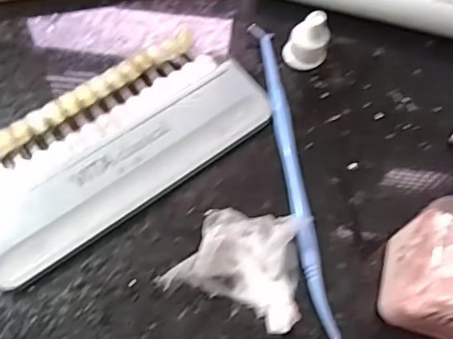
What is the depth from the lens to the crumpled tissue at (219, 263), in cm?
21.1
